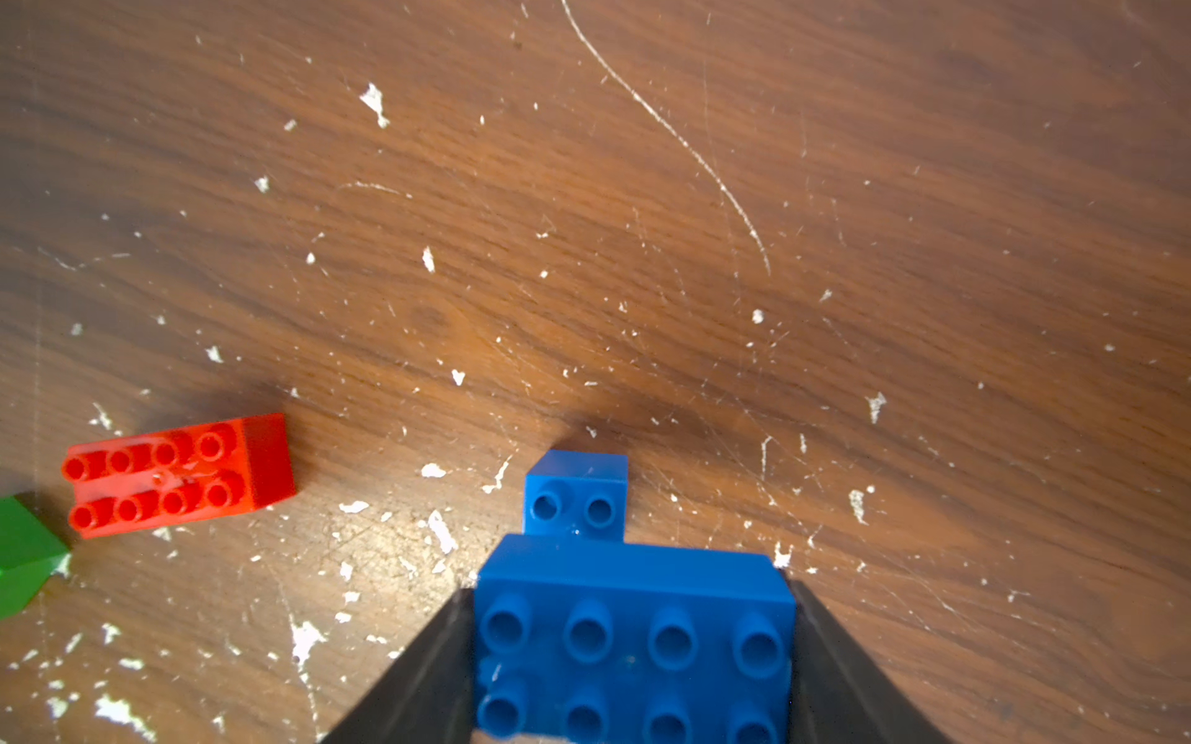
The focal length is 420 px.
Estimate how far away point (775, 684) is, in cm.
7.5
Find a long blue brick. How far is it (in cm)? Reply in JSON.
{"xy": [634, 643], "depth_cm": 7.7}
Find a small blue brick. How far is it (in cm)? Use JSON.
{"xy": [578, 494], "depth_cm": 12.6}
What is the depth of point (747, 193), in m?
0.163
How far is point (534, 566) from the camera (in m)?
0.082
